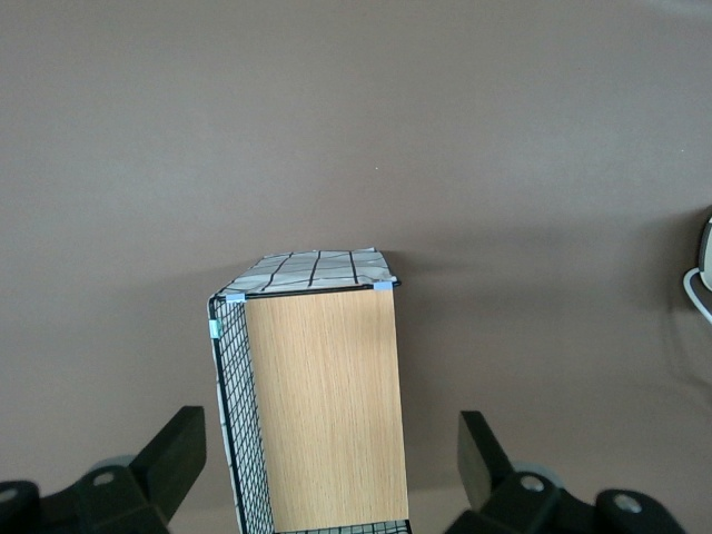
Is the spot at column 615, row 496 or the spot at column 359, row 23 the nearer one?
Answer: the spot at column 615, row 496
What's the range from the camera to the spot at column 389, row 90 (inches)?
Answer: 21.1in
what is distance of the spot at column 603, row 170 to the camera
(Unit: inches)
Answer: 22.0in
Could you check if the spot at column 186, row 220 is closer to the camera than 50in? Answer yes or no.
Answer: yes
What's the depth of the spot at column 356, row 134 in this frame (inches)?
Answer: 21.4in
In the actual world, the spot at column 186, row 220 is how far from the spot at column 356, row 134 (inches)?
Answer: 9.6in
